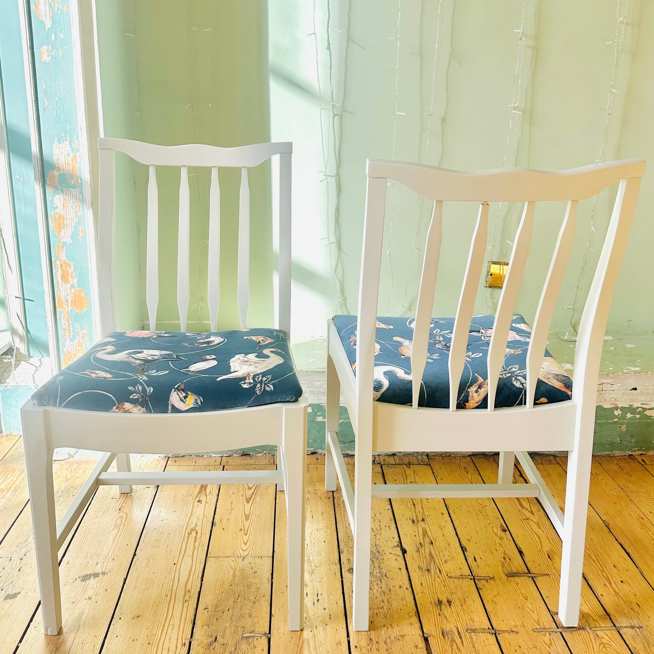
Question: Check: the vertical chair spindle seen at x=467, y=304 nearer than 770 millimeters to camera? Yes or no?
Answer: no

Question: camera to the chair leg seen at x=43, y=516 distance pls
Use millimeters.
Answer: 1650 millimeters

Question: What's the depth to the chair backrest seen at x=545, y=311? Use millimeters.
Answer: 1617 millimeters

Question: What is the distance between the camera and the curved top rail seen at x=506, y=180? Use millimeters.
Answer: 1520 millimeters

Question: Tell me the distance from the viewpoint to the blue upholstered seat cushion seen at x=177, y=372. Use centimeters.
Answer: 169.7 centimeters

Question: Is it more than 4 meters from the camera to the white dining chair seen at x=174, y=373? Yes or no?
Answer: no

